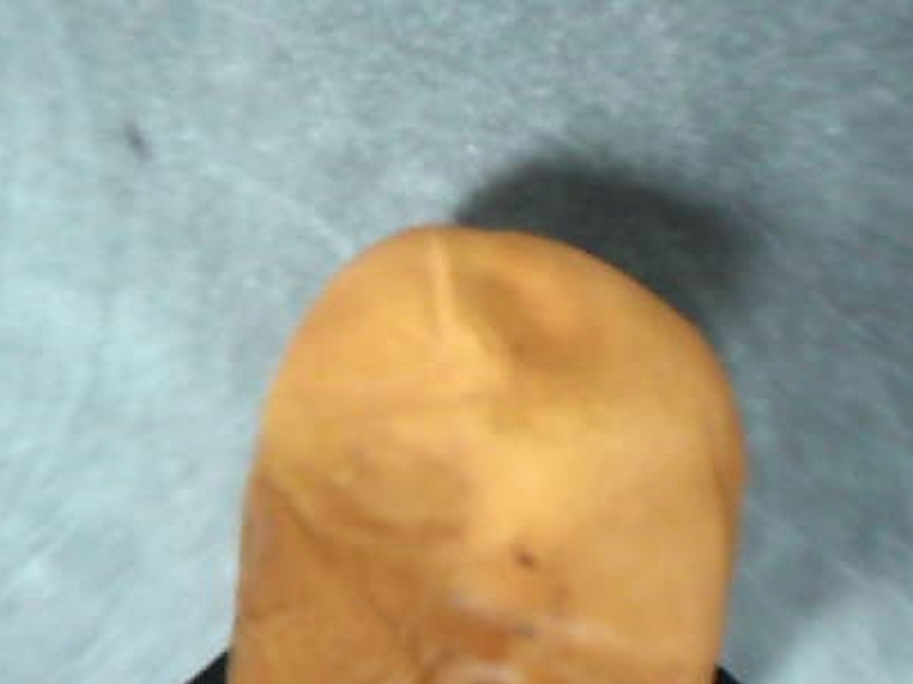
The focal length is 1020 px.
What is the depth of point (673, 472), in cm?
9.4
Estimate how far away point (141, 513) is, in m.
0.157
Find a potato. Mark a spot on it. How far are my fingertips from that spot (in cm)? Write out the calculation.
Where the fingertips would meet: at (450, 658), depth ≈ 12.3 cm
Potato: at (481, 621), depth ≈ 9.2 cm
Forward = object depth - fingertip depth = 9.2 - 12.3 = -3.1 cm
Right of the fingertips ≈ 0.3 cm
Down from the fingertips ≈ -1.1 cm
Distance = sqrt(forward^2 + right^2 + down^2) = sqrt((-3.1)^2 + 0.3^2 + (-1.1)^2) = 3.3 cm
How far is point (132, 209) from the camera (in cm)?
14.4
